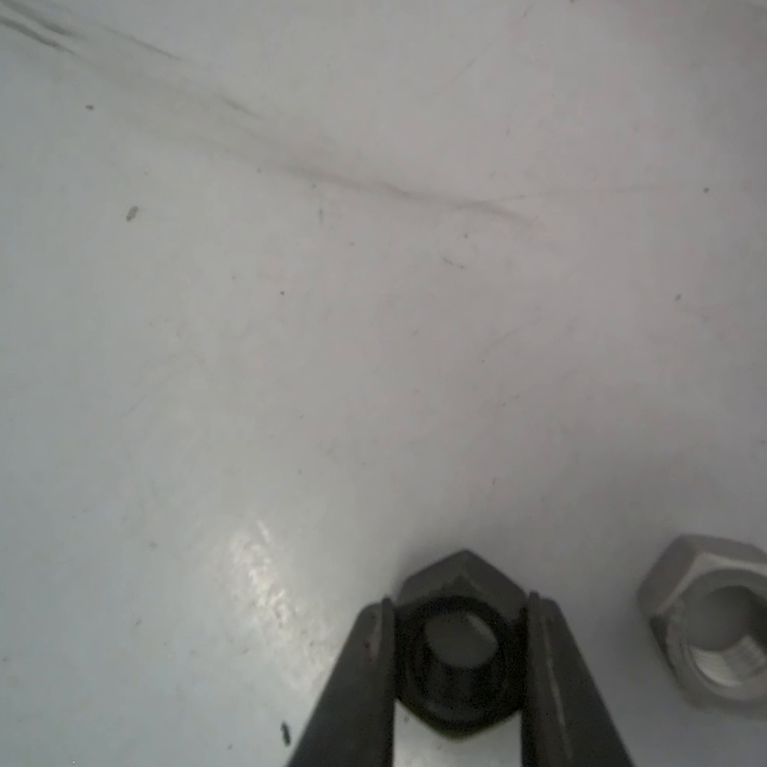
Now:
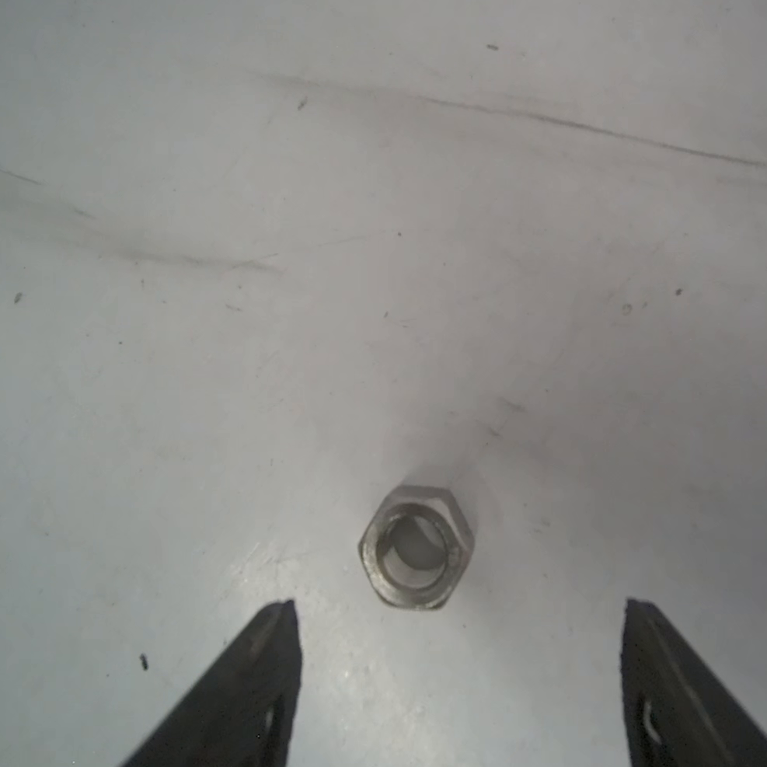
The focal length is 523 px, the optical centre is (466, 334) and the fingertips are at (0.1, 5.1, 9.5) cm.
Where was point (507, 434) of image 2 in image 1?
out of view
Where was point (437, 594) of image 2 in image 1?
out of view
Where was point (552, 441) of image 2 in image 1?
out of view
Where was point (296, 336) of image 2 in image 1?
[543, 312]
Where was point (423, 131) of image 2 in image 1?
[752, 53]
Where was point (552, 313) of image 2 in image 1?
out of view
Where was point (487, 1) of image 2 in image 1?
out of view
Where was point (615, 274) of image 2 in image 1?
out of view
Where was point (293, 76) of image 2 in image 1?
out of view
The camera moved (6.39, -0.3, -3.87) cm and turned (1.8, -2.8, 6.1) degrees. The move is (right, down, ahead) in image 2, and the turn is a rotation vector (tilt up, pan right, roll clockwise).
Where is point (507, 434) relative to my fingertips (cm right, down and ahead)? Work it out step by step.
In image 1: out of view, so can't triangulate
Depth: about 12.8 cm
Right of the camera = (x - centre x) * depth / focal length = (507 - 466) * 12.8 / 523 = 1.0 cm
Down from the camera = (y - centre y) * depth / focal length = (434 - 334) * 12.8 / 523 = 2.4 cm
From the fingertips = (right, down, depth) - fingertips = (1.0, 2.4, 12.8) - (0.1, 5.1, 9.5) = (0.9, -2.7, 3.3) cm
Would the fingertips close on that exact spot? no
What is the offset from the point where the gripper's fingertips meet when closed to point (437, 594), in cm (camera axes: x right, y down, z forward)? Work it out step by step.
In image 1: out of view, so can't triangulate
Depth: about 12.2 cm
Right of the camera: about -0.7 cm
Down from the camera: about 5.7 cm
From the fingertips = (right, down, depth) - fingertips = (-0.7, 5.7, 12.2) - (0.1, 5.1, 9.5) = (-0.8, 0.6, 2.7) cm
Would the fingertips close on that exact spot? no
